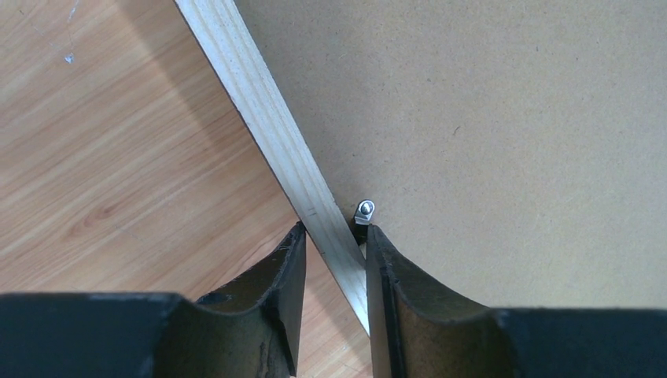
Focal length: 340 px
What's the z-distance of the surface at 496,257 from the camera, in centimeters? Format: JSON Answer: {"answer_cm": 19.1}
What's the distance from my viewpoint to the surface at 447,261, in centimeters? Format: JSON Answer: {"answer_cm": 18.5}
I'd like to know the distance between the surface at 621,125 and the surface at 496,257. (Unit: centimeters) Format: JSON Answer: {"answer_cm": 10.2}
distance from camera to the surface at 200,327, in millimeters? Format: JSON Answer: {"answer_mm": 37}
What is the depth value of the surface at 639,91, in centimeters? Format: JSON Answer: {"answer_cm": 18.4}
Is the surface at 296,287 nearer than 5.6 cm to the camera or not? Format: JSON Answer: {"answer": false}
